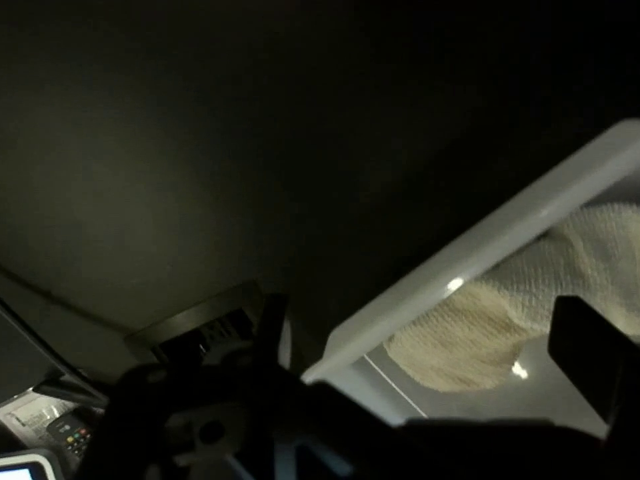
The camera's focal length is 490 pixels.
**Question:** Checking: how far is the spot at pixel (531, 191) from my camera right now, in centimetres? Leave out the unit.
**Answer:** 39.3

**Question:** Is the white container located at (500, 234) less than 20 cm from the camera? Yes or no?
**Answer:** No

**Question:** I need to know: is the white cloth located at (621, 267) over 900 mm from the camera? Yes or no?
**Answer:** No

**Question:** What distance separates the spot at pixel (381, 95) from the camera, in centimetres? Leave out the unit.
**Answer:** 38.5

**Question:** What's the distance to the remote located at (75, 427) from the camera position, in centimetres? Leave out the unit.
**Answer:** 56.7

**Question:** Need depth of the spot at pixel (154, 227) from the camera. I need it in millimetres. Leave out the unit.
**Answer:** 455

